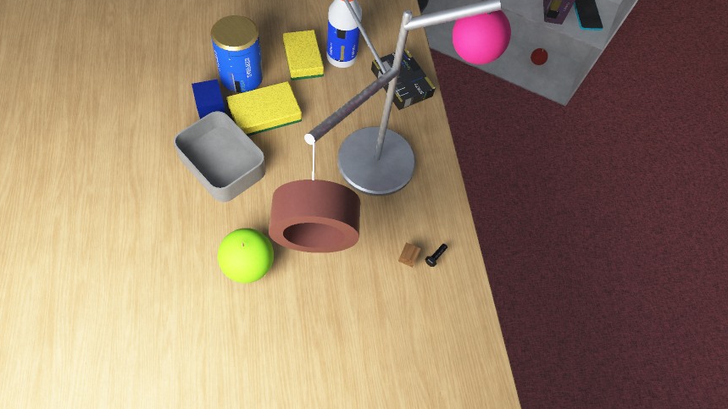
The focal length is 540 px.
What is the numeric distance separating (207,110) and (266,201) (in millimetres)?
179

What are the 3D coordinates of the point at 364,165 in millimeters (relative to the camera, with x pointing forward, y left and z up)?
(873, -1, 63)

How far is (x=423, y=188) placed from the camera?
880 millimetres

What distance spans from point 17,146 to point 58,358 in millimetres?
352

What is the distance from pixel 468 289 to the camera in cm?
80.8

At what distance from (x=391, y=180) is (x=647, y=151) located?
1.45 m

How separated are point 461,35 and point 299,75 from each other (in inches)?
15.76

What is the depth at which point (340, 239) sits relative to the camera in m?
0.69

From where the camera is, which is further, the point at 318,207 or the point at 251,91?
the point at 251,91

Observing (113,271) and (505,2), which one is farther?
(505,2)

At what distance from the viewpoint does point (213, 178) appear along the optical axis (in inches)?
33.46

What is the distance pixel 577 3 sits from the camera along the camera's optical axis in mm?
1808

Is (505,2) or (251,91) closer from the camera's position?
(251,91)

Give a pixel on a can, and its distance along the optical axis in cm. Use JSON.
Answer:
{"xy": [237, 52], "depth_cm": 84.2}

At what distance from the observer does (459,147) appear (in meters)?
1.87

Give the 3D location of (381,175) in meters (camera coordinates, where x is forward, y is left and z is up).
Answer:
(0.867, -0.028, 0.046)

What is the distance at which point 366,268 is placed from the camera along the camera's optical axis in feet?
2.65

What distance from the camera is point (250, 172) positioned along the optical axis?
32.22 inches

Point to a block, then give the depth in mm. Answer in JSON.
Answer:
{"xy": [409, 255], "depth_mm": 799}

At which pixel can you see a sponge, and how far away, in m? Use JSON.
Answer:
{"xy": [302, 55], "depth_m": 0.950}
